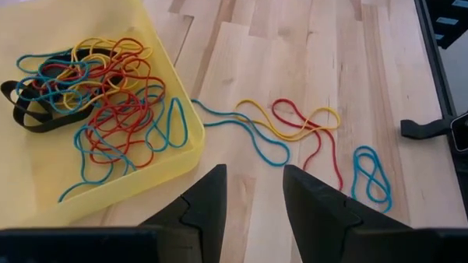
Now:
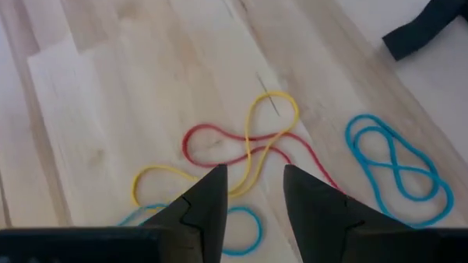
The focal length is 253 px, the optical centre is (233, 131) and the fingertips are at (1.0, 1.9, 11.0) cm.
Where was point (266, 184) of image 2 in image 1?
[302, 145]
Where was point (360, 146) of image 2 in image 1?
[360, 160]
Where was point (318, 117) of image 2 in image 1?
[346, 135]
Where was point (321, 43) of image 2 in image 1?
[369, 106]
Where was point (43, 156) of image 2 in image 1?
[202, 64]
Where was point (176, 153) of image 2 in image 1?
[268, 104]
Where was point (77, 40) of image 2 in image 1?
[251, 29]
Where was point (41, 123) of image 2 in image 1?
[211, 51]
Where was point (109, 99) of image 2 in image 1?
[250, 62]
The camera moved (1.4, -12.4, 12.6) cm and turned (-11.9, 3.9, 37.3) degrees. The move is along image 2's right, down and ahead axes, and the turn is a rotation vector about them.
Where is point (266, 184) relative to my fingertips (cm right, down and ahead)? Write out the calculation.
In image 1: (302, 145)
Lens distortion: small
With the camera's turn undone = (302, 145) rotated by (11.9, -3.9, -37.3) degrees = (264, 56)
Shift in y = 56 − 184 = -128 px
Pixels from centre = 56 − 131 = -75 px
Depth = (focal length × move down − pixels from centre × move ahead) / shift = (253 × (-12.4) − (-75) × 12.6) / (-128) = (-3137.2 − (-945)) / (-128) = -2192.2 / (-128) = 17.1 cm
Right of the camera = (x − centre x) × depth / focal length = (266 − 233) × 17.1 / 253 = 2.2 cm
Down from the camera = (y − centre y) × depth / focal length = (184 − 131) × 17.1 / 253 = 3.6 cm
Offset = (right, down, depth) − fingertips = (2.2, 3.6, 17.1) − (1.0, 1.9, 11.0) = (1.2, 1.7, 6.1) cm
Between the fingers? no
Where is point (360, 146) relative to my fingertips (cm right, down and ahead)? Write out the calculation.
In image 1: (360, 160)
Lens distortion: small
With the camera's turn undone = (360, 160) rotated by (11.9, -3.9, -37.3) degrees = (319, 33)
Shift in y = 33 − 146 = -113 px
Pixels from centre = 33 − 131 = -98 px
Depth = (focal length × move down − pixels from centre × move ahead) / shift = (253 × (-12.4) − (-98) × 12.6) / (-113) = (-3137.2 − (-1234.8)) / (-113) = -1902.4 / (-113) = 16.8 cm
Right of the camera = (x − centre x) × depth / focal length = (360 − 233) × 16.8 / 253 = 8.4 cm
Down from the camera = (y − centre y) × depth / focal length = (146 − 131) × 16.8 / 253 = 1.0 cm
Offset = (right, down, depth) − fingertips = (8.4, 1.0, 16.8) − (1.0, 1.9, 11.0) = (7.4, -0.9, 5.8) cm
Between the fingers? no
